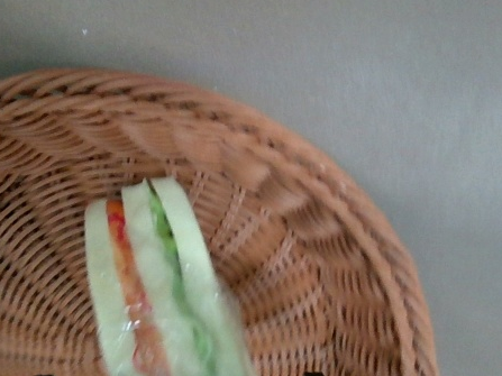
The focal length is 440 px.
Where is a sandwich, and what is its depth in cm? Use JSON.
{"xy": [165, 319], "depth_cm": 16.3}
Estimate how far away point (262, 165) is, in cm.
18.1
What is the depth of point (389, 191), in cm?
22.7
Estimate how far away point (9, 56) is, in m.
0.214
